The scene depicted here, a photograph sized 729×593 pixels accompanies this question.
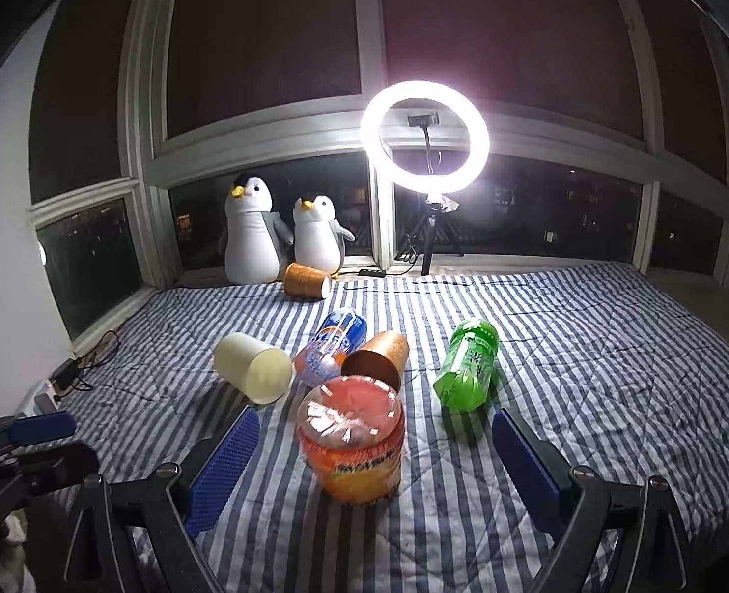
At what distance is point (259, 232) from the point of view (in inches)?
27.54

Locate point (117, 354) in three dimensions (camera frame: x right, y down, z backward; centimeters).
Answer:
(-52.9, 10.7, -48.1)

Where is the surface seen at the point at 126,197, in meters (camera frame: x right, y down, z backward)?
(-0.740, -0.326, -0.695)

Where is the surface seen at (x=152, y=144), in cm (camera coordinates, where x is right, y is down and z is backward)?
(-64.2, -47.7, -66.9)

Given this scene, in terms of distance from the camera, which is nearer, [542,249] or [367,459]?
[367,459]

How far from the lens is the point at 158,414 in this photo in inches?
13.04

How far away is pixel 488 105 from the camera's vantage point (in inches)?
24.05

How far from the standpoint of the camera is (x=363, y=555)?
0.181 metres

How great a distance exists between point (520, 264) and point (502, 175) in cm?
25.5

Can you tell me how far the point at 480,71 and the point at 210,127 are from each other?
723 mm

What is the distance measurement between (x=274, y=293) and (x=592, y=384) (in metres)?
0.640

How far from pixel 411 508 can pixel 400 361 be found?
0.557 feet

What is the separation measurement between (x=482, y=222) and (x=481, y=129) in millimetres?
340

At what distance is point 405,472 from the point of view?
0.841 feet

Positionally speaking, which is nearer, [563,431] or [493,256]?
[563,431]

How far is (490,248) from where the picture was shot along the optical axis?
812mm

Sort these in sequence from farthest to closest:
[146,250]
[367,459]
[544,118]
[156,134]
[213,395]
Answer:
[146,250]
[156,134]
[544,118]
[213,395]
[367,459]

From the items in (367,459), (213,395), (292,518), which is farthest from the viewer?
(213,395)

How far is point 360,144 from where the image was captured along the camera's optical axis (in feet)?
2.227

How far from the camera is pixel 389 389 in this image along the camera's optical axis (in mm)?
235

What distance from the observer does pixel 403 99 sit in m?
0.491

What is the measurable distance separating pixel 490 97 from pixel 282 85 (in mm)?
530

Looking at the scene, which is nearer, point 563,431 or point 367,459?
point 367,459
